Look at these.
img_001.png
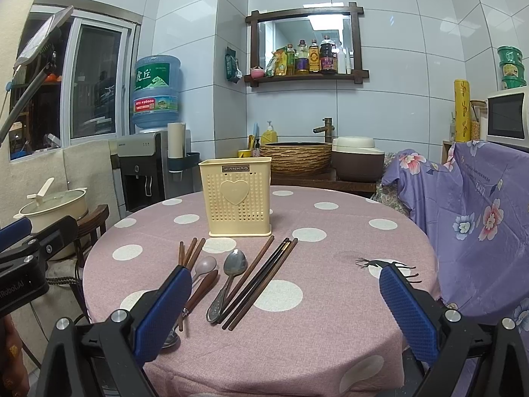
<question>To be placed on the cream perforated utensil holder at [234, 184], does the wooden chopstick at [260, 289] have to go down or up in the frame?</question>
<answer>up</answer>
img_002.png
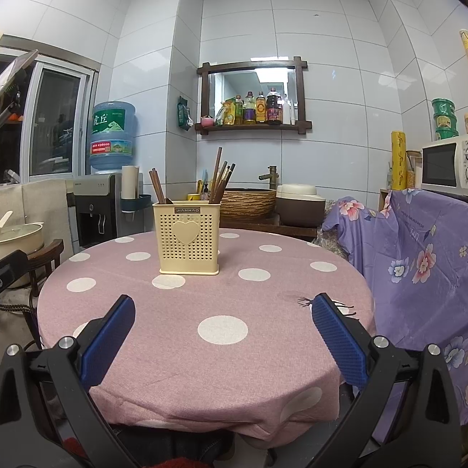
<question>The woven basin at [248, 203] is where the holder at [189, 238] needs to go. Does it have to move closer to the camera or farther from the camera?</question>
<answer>farther</answer>
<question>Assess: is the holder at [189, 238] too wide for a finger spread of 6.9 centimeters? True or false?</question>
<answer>true</answer>
